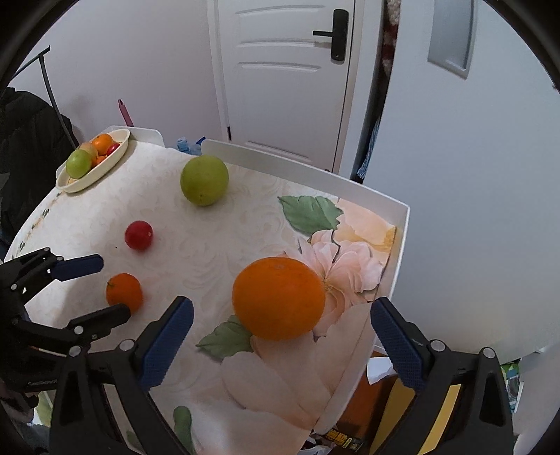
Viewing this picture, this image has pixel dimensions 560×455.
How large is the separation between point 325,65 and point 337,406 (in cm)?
110.6

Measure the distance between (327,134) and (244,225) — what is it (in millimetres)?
1015

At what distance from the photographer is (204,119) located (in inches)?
45.27

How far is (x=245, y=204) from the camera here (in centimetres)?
22.6

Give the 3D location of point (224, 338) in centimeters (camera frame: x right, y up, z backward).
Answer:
(-4.2, -7.5, -14.3)

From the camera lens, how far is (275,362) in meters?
0.133

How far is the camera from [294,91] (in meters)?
0.912

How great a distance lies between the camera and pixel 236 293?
0.426 feet

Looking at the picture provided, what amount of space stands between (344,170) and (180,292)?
0.807ft

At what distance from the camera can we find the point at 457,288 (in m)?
0.294

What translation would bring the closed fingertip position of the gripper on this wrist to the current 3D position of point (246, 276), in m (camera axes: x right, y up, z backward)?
(-0.022, 0.013, -0.003)

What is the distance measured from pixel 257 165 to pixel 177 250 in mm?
130

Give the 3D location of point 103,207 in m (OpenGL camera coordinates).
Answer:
(-0.257, 0.045, -0.231)

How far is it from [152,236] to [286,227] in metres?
0.136

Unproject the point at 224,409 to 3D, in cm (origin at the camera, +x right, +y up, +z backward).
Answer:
(-3.9, -11.9, -11.0)

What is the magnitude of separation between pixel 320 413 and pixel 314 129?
3.858 ft

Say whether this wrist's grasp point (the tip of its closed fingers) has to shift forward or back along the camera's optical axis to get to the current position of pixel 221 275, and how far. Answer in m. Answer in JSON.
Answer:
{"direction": "forward", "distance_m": 0.047}

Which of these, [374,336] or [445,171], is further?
[445,171]

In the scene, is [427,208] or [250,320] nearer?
[250,320]

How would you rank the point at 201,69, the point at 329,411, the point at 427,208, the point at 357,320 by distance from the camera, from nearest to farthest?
1. the point at 329,411
2. the point at 357,320
3. the point at 427,208
4. the point at 201,69

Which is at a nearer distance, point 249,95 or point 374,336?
point 374,336

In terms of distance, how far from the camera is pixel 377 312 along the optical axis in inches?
3.92

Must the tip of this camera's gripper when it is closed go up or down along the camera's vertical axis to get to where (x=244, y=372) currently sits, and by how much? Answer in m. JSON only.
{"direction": "down", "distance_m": 0.057}

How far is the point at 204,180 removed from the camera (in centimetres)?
19.5

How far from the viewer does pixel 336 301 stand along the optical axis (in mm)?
161

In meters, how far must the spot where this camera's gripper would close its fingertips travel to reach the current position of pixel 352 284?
0.070

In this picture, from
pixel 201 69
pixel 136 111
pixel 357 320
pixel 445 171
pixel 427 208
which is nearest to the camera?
pixel 357 320
